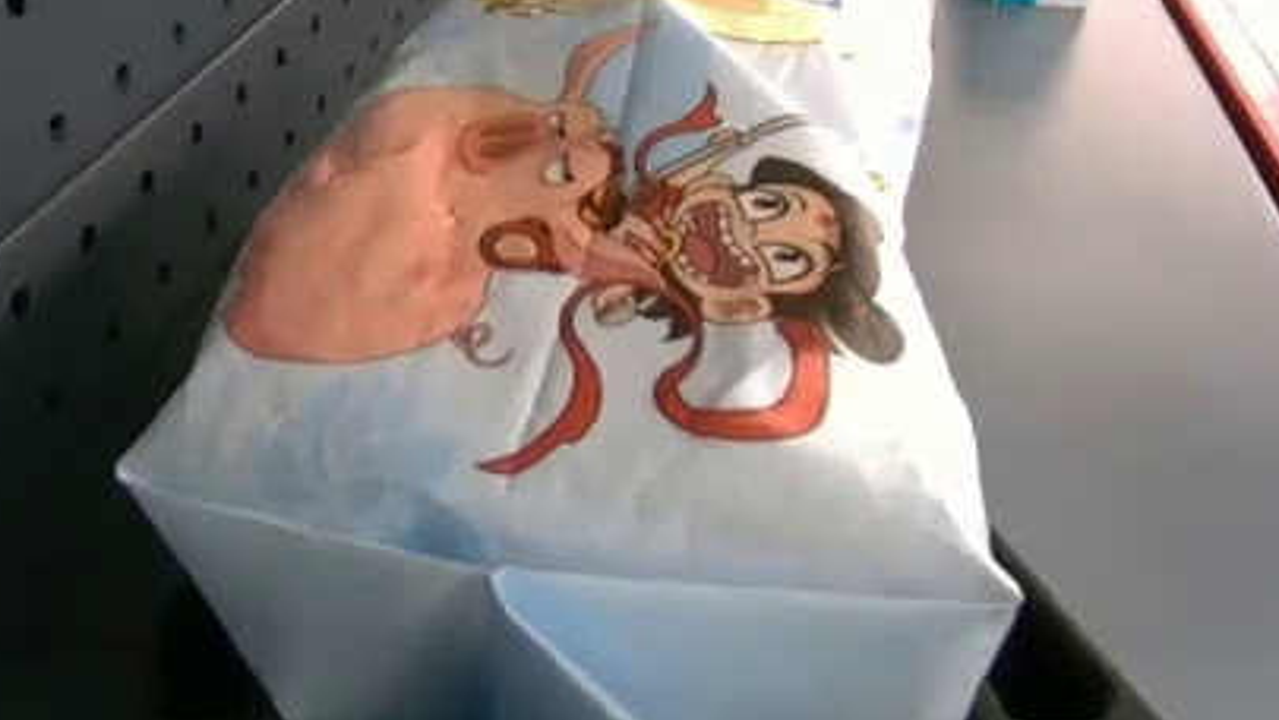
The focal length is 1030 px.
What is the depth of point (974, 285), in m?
0.280
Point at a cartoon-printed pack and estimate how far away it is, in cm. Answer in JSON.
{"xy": [551, 465], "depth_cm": 8.0}
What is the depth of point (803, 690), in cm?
7.6
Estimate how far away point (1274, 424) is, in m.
0.234
